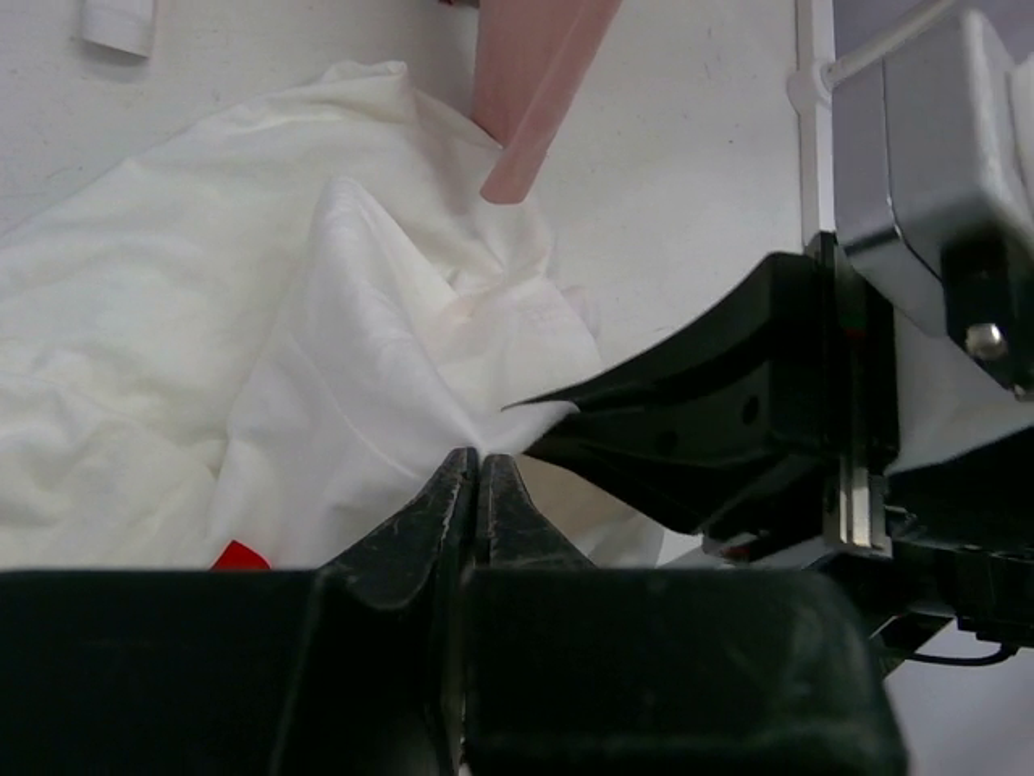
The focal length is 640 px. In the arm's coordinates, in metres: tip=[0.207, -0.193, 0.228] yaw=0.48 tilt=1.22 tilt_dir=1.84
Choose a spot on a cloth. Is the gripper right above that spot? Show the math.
Cloth: at (278, 419)
Spot straight below the gripper: (392, 495)
Gap right in the image ≈ -0.025 m
Gap up in the image ≈ 0.040 m
Image right, in the arm's axes = (cos(yaw), sin(yaw)) = (cos(0.48), sin(0.48)) = (0.887, 0.462)
Image up, in the arm's axes = (-sin(yaw), cos(yaw)) = (-0.462, 0.887)
Move = gap right · image right + gap up · image up = -0.025 · (0.887, 0.462) + 0.040 · (-0.462, 0.887) = (-0.041, 0.024) m
Target = tip + move = (0.207, -0.193) + (-0.041, 0.024) = (0.166, -0.169) m
Length of the move = √((-0.041)² + 0.024²) = 0.048 m
Lined up (within 0.02 m)? 0.048 ≥ 0.02, so no
